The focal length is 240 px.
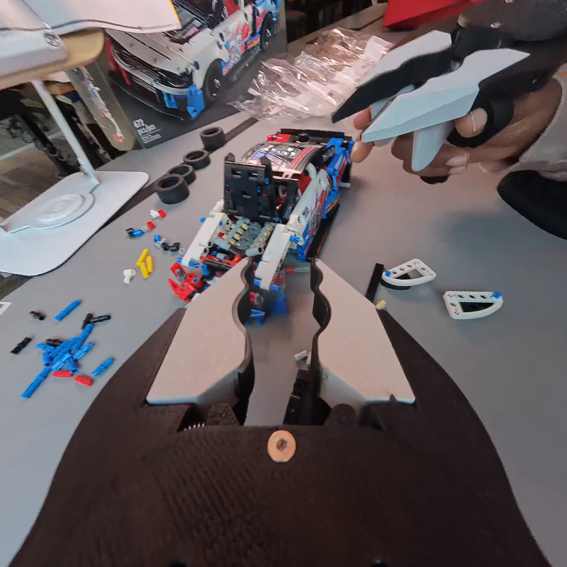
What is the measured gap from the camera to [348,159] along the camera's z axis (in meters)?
0.286

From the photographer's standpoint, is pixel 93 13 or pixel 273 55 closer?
pixel 93 13

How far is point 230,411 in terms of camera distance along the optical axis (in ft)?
0.195

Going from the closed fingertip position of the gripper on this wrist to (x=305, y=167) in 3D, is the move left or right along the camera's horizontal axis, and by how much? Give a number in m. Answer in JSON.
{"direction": "right", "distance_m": 0.021}

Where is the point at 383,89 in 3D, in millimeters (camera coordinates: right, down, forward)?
(68, -132, 162)

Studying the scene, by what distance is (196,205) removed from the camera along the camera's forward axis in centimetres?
32.8

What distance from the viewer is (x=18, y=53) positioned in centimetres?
22.4

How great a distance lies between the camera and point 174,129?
47.3cm

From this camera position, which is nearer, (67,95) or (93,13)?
(93,13)

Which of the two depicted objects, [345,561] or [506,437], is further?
[506,437]

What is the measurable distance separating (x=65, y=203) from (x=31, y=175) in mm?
2783

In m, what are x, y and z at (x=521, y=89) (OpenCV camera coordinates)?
(0.139, -0.114, 0.139)

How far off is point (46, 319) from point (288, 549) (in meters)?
0.302

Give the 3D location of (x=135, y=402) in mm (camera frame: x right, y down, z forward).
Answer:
(-38, 31, 62)

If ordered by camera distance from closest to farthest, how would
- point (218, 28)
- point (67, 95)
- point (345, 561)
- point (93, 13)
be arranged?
point (345, 561)
point (93, 13)
point (218, 28)
point (67, 95)

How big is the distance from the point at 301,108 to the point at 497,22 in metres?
0.343

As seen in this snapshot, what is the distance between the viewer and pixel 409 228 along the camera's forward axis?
25.8 cm

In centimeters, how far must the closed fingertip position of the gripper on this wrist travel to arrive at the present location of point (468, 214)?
23.7

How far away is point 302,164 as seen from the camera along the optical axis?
0.224m

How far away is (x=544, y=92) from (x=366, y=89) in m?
0.138

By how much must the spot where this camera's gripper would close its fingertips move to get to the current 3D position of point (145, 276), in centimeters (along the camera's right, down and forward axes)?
(-14.6, 0.7, 9.9)

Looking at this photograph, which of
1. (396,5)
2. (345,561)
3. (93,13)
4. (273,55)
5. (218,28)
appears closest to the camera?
(345,561)

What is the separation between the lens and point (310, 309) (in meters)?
0.209

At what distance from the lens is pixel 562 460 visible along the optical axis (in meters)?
0.133

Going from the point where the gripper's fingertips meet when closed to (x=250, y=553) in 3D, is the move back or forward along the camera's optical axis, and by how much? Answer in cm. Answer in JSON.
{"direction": "back", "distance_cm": 11.5}

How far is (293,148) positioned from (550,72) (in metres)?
0.182

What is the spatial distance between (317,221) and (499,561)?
23.7 centimetres
